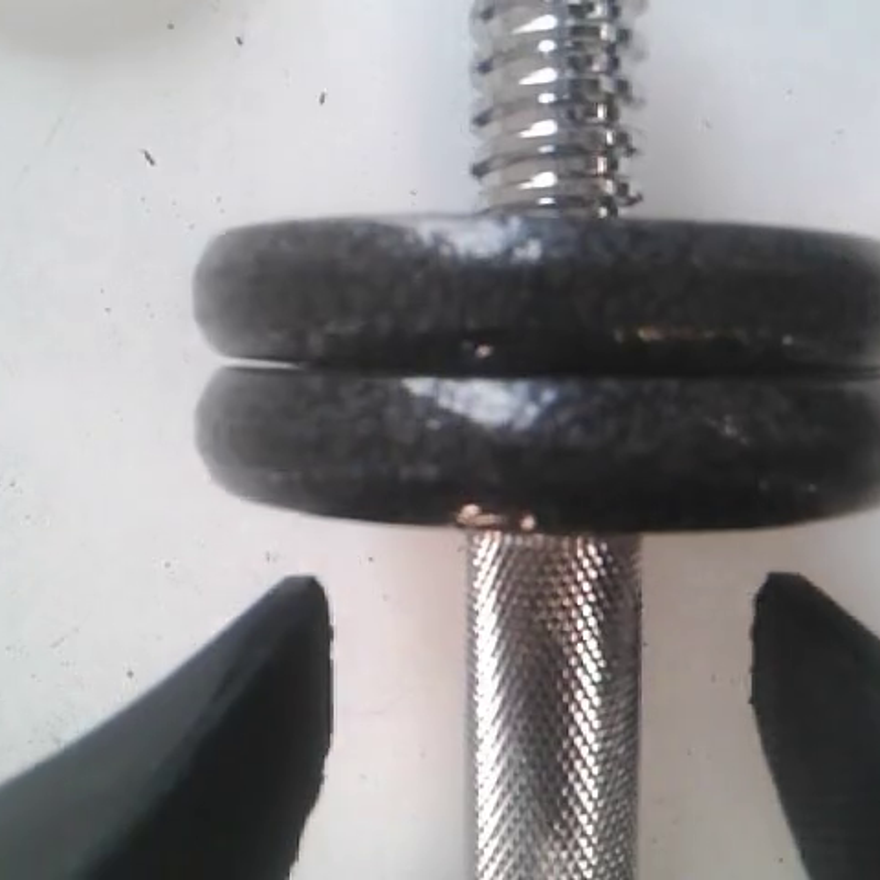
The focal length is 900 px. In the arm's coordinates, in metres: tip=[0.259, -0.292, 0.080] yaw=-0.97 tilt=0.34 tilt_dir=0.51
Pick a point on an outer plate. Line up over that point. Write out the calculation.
Outer plate: pixel (503, 294)
Spot straight below the gripper: (542, 639)
Gap right in the picture ≈ -0.006 m
Gap up in the picture ≈ 0.041 m
Picture right, in the arm's axes = (cos(yaw), sin(yaw)) = (cos(-0.97), sin(-0.97)) = (0.565, -0.825)
Picture up, in the arm's axes = (-sin(yaw), cos(yaw)) = (0.825, 0.565)
Move = gap right * picture right + gap up * picture up = -0.006 * (0.565, -0.825) + 0.041 * (0.825, 0.565) = (0.030, 0.028) m
New position = tip + move = (0.259, -0.292) + (0.030, 0.028) = (0.289, -0.264) m
Length of the move = sqrt(0.030^2 + 0.028^2) = 0.041 m
Lined up already (within 0.02 m)? 0.041 >= 0.02, so no
